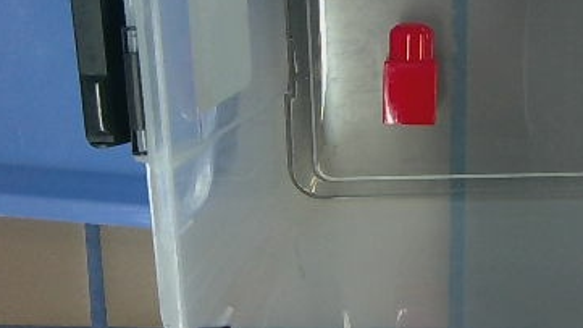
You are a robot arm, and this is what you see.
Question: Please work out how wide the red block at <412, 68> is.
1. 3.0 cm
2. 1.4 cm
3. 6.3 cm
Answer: 1. 3.0 cm

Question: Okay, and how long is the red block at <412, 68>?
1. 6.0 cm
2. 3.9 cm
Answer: 1. 6.0 cm

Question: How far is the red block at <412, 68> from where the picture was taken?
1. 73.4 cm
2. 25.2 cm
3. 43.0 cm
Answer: 3. 43.0 cm

